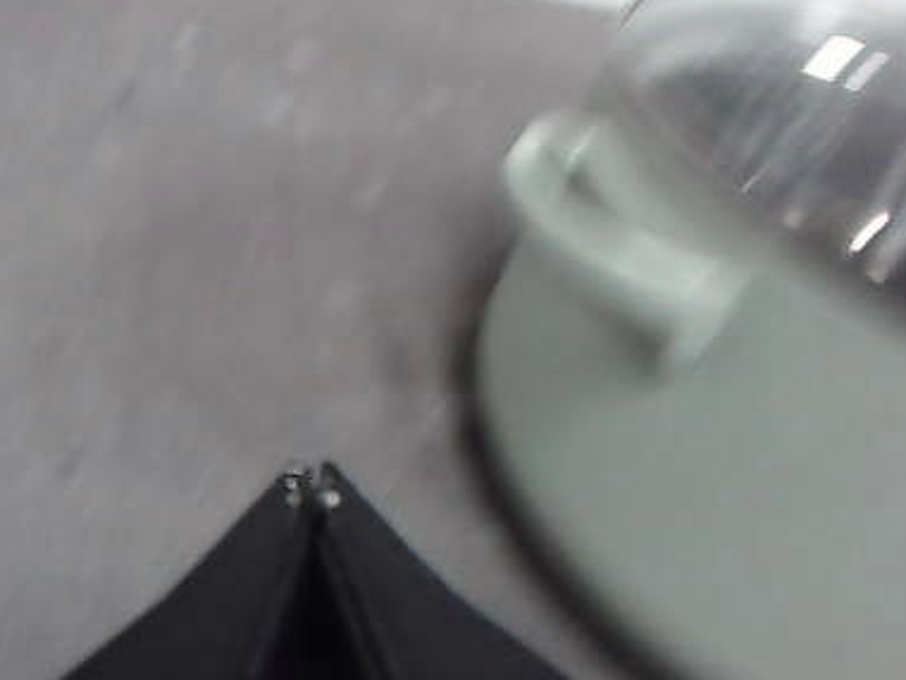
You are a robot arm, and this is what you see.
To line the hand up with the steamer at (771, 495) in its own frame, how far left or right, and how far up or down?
Right by 0.106 meters, down by 0.063 meters
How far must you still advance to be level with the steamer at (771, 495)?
0.103 meters
